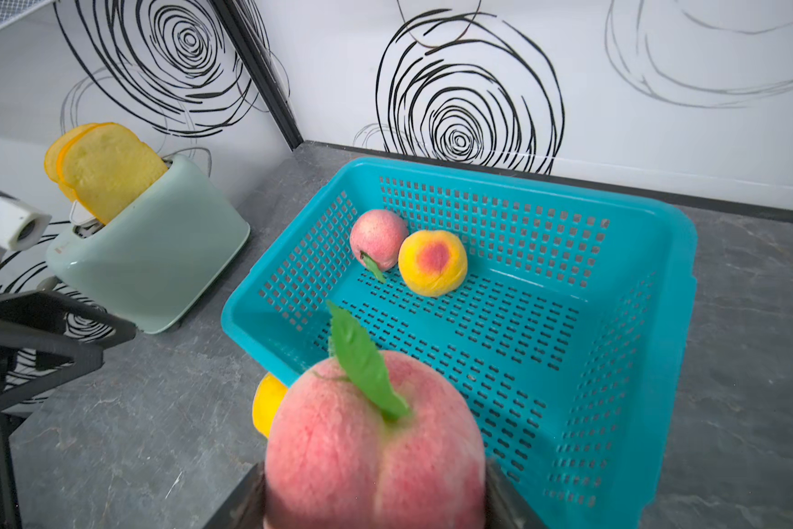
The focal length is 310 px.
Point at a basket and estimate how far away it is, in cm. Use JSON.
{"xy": [557, 336], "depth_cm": 30.3}
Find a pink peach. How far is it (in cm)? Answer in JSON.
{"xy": [369, 480], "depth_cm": 7.5}
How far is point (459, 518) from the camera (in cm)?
7.4
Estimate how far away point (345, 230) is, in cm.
41.5
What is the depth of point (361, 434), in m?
0.08
